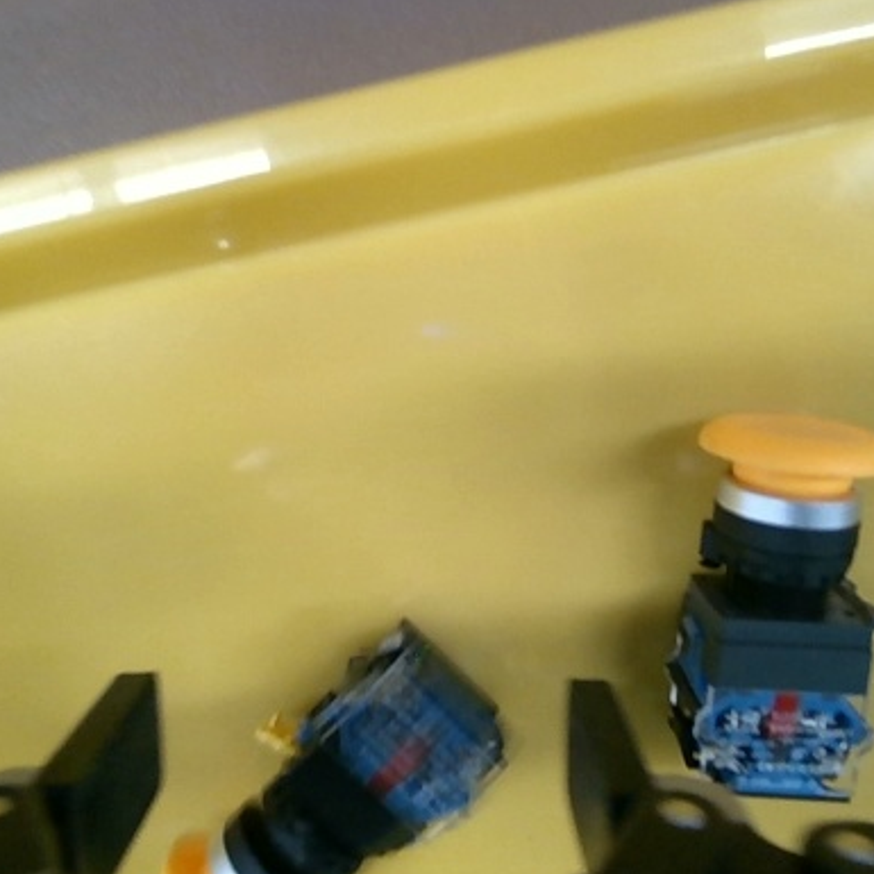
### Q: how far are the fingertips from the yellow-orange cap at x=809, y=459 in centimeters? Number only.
9.9

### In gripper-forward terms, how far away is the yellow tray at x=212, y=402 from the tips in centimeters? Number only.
5.1

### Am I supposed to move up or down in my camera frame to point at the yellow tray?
up

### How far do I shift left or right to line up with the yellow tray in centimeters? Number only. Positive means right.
-4.0

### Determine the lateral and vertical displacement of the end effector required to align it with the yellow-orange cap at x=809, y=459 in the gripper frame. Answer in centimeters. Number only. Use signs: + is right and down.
8.7, -4.6

